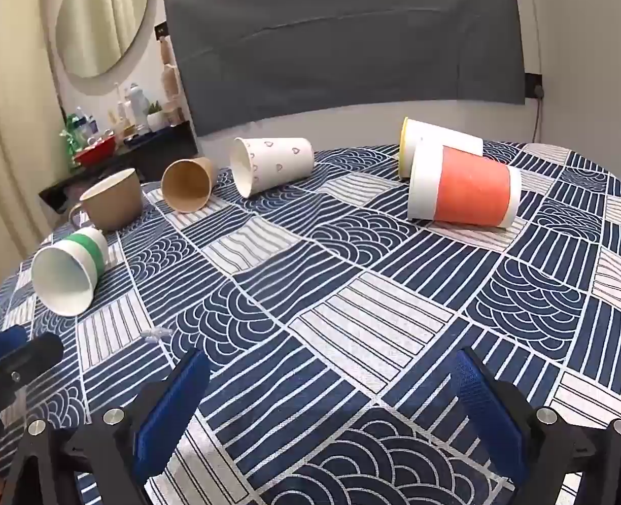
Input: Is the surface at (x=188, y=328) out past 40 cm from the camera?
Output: Nope.
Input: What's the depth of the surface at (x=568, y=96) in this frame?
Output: 58.1 cm.
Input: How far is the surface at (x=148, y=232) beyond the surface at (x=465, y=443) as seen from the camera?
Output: 25.9 cm.
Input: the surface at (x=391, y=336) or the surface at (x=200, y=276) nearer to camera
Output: The surface at (x=391, y=336).
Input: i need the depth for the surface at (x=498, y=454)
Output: 6.4 cm.
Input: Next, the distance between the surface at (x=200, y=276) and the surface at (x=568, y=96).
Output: 100.9 cm.
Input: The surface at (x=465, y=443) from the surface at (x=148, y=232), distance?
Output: 39.5 cm.
